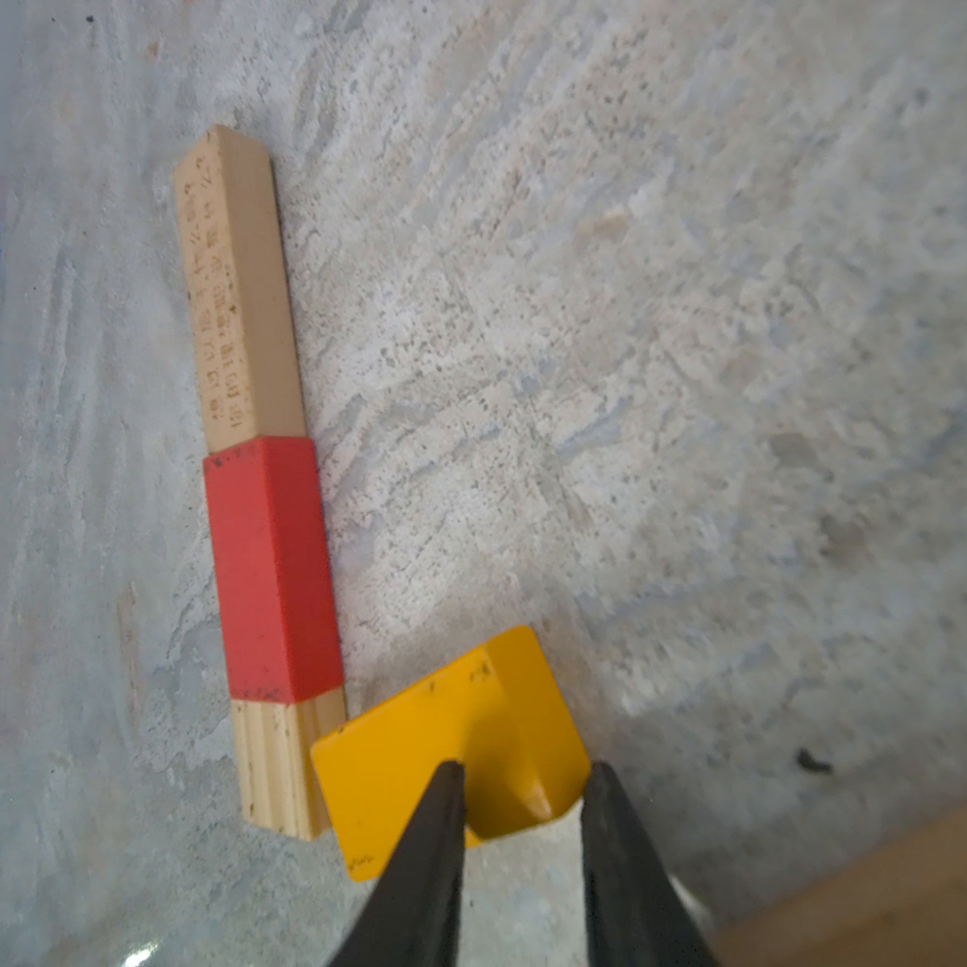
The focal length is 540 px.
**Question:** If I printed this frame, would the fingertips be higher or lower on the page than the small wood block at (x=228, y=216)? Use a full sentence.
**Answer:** The fingertips are lower in the frame.

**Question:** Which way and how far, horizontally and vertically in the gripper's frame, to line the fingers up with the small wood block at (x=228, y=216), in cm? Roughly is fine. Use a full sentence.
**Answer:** In the tool frame, pointing the fingers straight at the small wood block at (x=228, y=216) calls for a shift of 8 cm to the left and 8 cm up.

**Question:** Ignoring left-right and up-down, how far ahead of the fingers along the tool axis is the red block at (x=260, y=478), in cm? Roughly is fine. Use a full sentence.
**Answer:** Moving straight along its axis, the tool tip reaches the level of the red block at (x=260, y=478) after 5 cm.

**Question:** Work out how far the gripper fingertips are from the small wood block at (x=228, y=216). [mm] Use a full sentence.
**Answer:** The small wood block at (x=228, y=216) is located 141 mm from the end effector's fingertips.

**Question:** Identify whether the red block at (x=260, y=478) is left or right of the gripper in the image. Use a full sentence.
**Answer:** The red block at (x=260, y=478) is positioned to the gripper's left.

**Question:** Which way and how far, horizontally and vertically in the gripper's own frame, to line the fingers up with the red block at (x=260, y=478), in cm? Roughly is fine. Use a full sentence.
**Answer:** Aligning the claw with the red block at (x=260, y=478) in the end effector's frame takes 7 cm to the left and 3 cm up.

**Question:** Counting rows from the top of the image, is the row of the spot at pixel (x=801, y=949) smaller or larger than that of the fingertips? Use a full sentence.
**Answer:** The row number is larger for the spot at pixel (x=801, y=949).

